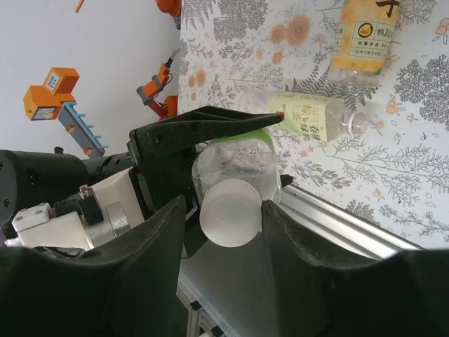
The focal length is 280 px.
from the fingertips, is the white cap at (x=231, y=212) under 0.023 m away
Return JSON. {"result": true}
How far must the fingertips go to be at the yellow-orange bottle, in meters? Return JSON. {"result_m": 0.287}
